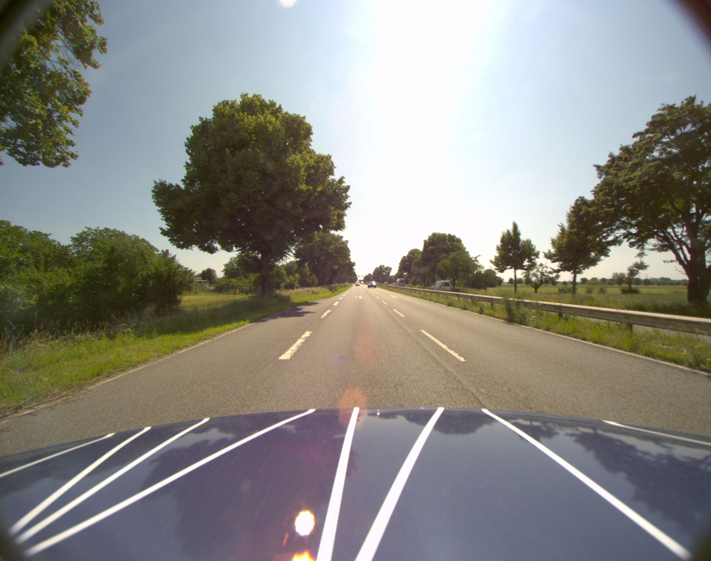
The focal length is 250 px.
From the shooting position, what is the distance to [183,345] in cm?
704

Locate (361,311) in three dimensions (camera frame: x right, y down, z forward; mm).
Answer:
(239, 1554, 13640)

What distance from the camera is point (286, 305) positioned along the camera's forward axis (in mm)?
17899

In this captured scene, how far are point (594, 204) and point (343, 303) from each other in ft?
59.1

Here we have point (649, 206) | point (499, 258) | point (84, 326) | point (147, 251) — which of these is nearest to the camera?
point (84, 326)

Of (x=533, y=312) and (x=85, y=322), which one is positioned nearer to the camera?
(x=533, y=312)

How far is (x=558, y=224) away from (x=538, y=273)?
30.6 metres

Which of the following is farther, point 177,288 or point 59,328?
point 177,288

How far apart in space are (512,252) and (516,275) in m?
3.24

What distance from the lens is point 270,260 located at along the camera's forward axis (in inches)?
728

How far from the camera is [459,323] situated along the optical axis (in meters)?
9.45

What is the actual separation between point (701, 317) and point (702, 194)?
6.33 m

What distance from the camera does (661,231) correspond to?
1526 centimetres

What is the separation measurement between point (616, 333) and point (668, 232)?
615 inches

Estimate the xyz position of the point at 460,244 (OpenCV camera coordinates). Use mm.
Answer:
(23976, -8919, 57717)

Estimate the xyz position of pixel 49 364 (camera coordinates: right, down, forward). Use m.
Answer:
(-6.86, 1.80, 5.57)

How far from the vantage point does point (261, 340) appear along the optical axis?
7568 mm

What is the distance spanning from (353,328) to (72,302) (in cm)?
1620

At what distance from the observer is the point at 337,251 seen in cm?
4529

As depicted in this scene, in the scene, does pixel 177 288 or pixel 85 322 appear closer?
pixel 85 322

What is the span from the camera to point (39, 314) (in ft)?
36.0

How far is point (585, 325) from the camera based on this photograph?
296 inches

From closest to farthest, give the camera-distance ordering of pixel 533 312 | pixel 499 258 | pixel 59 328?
pixel 533 312, pixel 59 328, pixel 499 258
